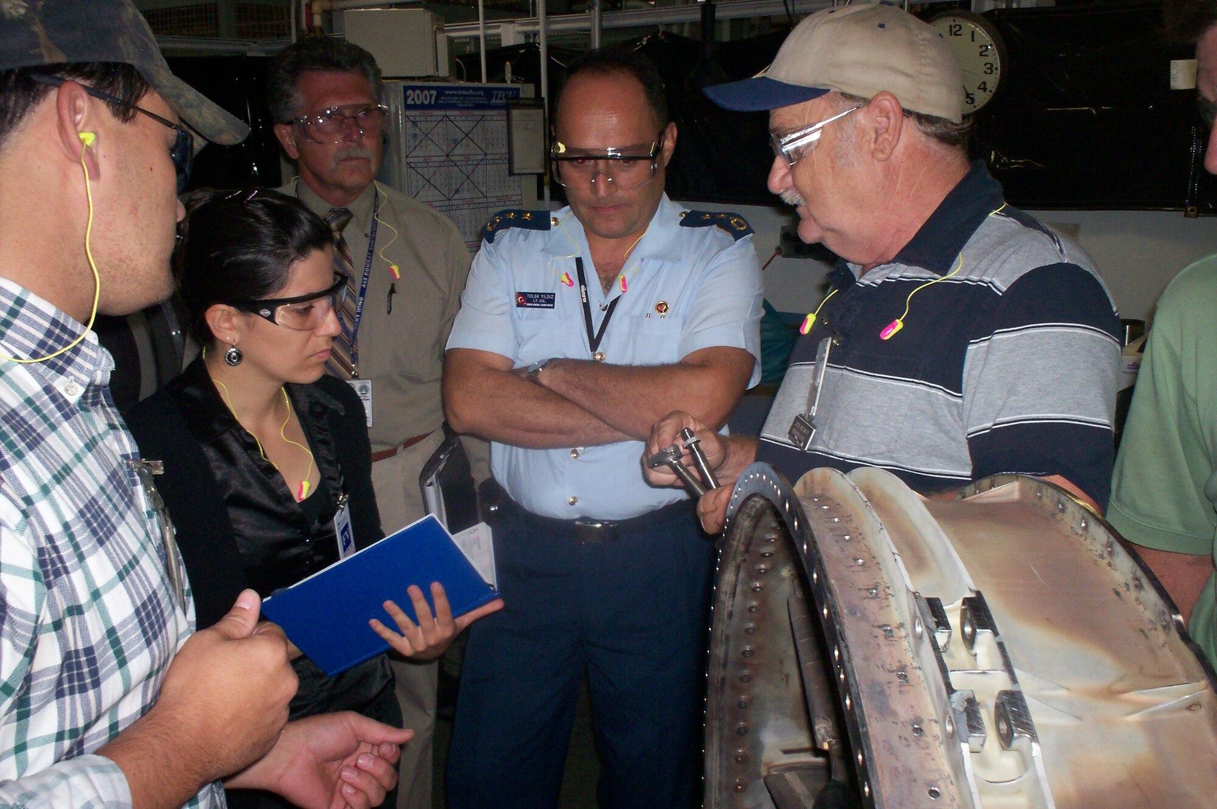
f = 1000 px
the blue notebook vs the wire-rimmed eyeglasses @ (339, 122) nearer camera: blue notebook
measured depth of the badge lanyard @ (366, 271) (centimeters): 157.5
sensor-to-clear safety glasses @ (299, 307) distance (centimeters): 116.4
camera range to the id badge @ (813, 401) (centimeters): 95.4
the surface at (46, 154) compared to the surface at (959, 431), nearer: surface at (46, 154)
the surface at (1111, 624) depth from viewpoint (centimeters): 62.0
